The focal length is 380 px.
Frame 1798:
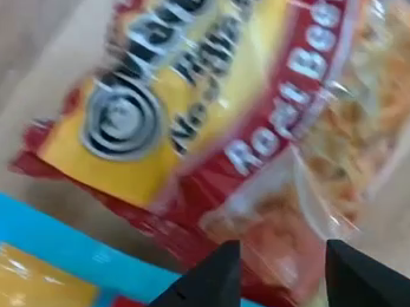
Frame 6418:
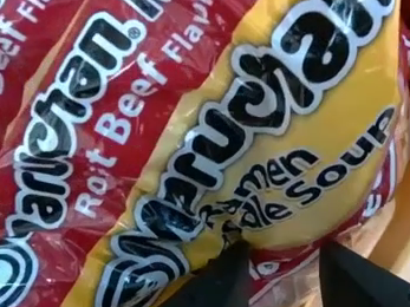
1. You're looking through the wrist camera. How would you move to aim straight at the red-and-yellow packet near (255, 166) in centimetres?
left: 0.8 cm; up: 3.3 cm
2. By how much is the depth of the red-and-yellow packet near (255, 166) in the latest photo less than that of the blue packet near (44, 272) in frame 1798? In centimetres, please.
2.5 cm
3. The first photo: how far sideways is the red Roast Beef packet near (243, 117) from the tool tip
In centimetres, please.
left: 1.1 cm
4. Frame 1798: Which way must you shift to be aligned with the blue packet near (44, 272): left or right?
left
